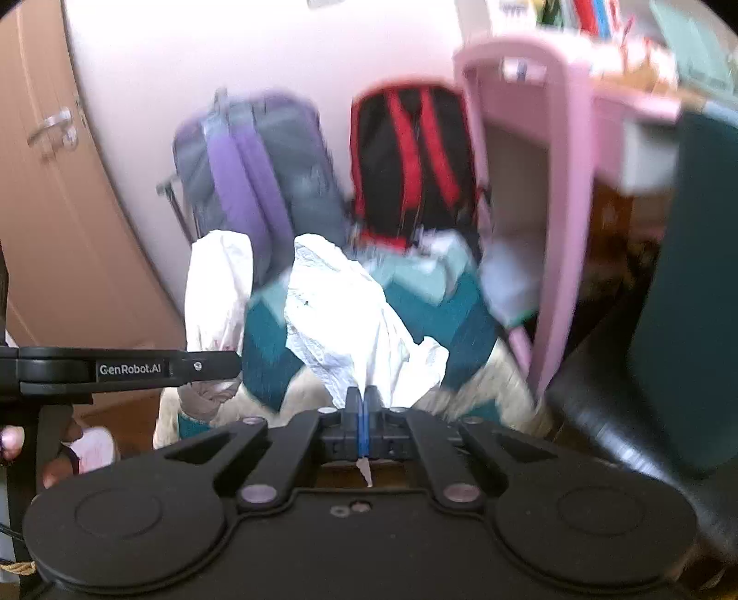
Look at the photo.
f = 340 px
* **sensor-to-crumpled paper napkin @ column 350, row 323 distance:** 15.7 centimetres
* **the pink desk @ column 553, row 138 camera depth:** 30.9 centimetres
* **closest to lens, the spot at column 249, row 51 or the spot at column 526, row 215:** the spot at column 249, row 51
